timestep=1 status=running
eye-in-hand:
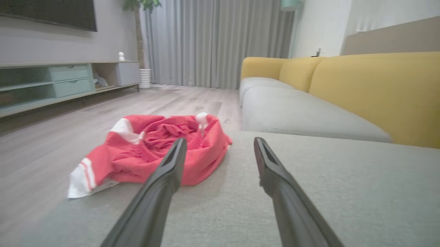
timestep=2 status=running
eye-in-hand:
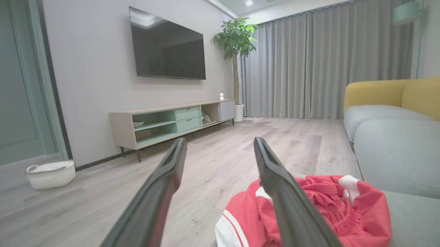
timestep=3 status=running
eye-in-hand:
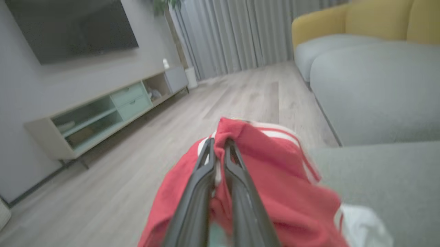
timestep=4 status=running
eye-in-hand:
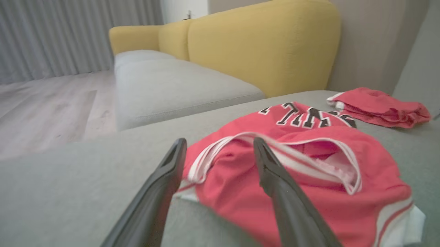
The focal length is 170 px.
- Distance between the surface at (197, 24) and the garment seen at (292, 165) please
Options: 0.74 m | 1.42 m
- 1.42 m
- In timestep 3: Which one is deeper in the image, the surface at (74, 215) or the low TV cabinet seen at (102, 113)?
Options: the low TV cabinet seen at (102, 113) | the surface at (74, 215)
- the low TV cabinet seen at (102, 113)
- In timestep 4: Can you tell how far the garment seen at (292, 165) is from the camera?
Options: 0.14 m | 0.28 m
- 0.14 m
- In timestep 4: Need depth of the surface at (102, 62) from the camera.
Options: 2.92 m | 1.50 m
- 2.92 m
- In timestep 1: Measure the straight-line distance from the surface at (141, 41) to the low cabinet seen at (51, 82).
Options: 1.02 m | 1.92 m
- 1.92 m
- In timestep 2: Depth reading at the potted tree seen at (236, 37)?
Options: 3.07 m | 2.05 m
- 3.07 m
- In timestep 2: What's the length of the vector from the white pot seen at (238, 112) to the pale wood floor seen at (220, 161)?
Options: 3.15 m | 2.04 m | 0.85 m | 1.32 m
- 2.04 m
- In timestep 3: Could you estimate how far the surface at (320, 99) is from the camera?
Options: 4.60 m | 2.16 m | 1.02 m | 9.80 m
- 1.02 m
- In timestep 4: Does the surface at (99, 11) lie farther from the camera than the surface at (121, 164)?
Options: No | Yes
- Yes
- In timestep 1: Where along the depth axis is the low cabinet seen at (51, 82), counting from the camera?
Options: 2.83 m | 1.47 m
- 1.47 m
